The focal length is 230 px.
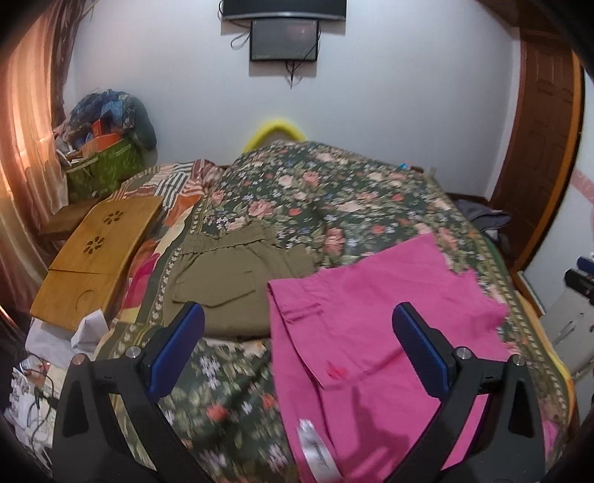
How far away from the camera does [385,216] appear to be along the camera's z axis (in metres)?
0.424

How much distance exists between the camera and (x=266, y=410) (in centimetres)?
19.1

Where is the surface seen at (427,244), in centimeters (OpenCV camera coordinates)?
(23.3, 0.9, 36.4)

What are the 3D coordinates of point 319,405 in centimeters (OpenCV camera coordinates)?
(1.9, 14.8, 16.4)

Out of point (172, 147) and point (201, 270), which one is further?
point (172, 147)

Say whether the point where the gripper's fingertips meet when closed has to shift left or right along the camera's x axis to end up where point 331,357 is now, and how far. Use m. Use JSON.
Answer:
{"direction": "right", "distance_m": 0.033}

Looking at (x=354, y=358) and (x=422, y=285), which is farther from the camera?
(x=422, y=285)

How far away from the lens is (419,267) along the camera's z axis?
33.9 centimetres

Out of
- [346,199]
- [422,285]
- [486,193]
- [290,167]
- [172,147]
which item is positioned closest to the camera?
[422,285]

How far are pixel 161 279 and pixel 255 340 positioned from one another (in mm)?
219

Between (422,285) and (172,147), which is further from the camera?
(172,147)

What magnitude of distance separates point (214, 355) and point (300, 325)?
11.1cm

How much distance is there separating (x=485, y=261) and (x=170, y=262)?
0.666 meters

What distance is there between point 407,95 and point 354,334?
1666 millimetres

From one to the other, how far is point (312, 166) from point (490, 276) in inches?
21.52

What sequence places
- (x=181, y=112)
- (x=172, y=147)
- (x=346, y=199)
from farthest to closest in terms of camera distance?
(x=172, y=147)
(x=181, y=112)
(x=346, y=199)

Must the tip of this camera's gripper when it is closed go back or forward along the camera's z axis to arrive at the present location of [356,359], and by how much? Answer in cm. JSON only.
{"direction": "forward", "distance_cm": 7.0}

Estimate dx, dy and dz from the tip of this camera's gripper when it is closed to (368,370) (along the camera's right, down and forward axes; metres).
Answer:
(0.068, 0.091, 0.056)

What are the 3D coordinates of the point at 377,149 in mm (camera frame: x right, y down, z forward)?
(580, -664, 1516)

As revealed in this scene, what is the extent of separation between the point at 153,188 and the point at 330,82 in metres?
1.196

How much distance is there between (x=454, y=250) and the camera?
1.281ft

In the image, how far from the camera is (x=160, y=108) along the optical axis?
45.54 inches

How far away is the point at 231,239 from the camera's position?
1.247 ft

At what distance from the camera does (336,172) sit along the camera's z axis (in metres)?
0.637

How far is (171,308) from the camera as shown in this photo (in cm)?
26.1

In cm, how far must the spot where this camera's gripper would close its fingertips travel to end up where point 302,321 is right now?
13.4

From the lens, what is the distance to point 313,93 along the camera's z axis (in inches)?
48.78
